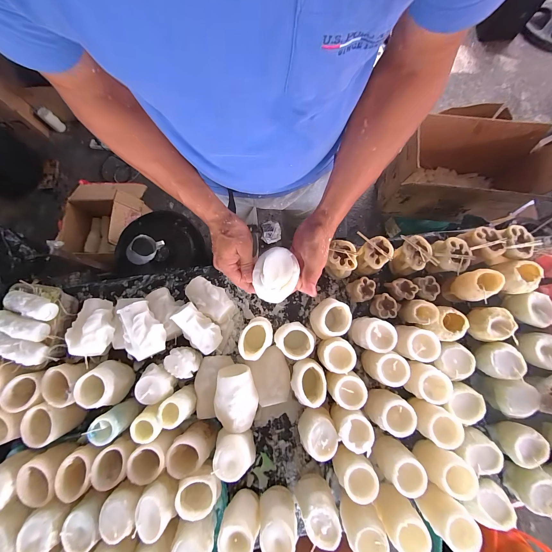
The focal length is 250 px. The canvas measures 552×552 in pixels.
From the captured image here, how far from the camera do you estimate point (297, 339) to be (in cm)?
55.6

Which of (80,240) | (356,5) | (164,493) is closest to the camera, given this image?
(356,5)

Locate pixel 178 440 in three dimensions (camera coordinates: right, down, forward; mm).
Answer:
(-184, 310, 480)

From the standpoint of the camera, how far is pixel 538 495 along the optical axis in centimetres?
46.8

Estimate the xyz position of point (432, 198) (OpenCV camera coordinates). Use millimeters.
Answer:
(541, -266, 878)

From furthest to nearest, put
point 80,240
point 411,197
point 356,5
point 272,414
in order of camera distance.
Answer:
point 80,240
point 411,197
point 272,414
point 356,5

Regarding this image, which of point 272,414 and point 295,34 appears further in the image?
point 272,414

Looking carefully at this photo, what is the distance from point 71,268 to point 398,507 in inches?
57.82

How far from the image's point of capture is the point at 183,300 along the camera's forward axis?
591 millimetres

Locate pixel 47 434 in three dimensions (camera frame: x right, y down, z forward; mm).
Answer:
(-424, 294, 473)

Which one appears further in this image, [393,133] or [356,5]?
[393,133]

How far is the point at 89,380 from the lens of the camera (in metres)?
0.486

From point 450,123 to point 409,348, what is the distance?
78.8 cm

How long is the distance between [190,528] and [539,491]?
2.088 ft

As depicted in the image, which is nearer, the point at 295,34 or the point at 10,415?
the point at 295,34

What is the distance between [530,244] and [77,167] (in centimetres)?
189.3

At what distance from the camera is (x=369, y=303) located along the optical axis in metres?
0.576

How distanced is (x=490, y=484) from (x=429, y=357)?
0.870ft

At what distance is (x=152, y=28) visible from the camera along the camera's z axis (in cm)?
17.2

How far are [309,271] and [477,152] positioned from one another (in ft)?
3.006

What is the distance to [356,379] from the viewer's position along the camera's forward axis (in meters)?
0.473

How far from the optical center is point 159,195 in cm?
137.6

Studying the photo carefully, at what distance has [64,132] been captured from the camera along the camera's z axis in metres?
1.422
